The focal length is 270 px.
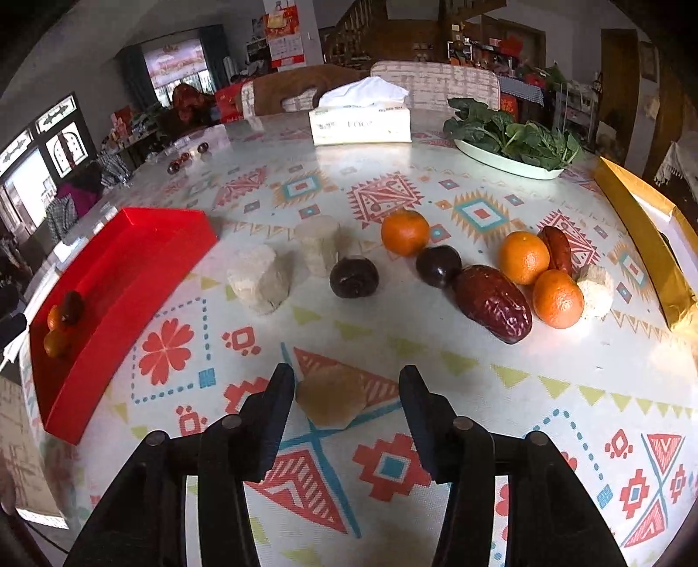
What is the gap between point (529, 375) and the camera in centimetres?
11.7

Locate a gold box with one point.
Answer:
[641,236]

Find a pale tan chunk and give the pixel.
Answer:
(330, 399)

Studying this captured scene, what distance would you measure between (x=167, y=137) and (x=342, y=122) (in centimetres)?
353.6

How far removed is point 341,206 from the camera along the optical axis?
0.761 ft

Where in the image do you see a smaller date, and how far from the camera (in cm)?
[556, 249], 13.6 cm

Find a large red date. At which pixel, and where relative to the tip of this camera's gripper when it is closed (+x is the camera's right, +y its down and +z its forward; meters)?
(493, 303), offset (0.074, -0.035, -0.008)

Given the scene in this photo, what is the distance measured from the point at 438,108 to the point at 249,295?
0.83 meters

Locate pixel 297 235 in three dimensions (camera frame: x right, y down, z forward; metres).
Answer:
(-0.029, -0.041, 0.162)

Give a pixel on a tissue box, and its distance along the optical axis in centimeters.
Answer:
(362, 124), 30.6 centimeters

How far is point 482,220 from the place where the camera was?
0.20 meters

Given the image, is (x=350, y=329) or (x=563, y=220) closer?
(x=350, y=329)

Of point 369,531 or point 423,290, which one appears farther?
point 423,290

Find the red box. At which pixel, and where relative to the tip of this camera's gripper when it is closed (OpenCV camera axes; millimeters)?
[131,244], offset (-274, -109, 128)

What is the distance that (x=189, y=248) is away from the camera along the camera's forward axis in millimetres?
196

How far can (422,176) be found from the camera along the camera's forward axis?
255 mm

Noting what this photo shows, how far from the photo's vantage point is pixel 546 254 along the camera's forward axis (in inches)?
5.16

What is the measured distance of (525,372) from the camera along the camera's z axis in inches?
4.66

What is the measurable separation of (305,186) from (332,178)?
0.03 m

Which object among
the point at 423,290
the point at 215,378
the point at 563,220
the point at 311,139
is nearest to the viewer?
the point at 215,378

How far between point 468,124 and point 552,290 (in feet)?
0.88

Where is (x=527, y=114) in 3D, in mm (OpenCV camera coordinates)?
(2107, -2156, 1962)

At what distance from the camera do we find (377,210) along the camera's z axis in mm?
220
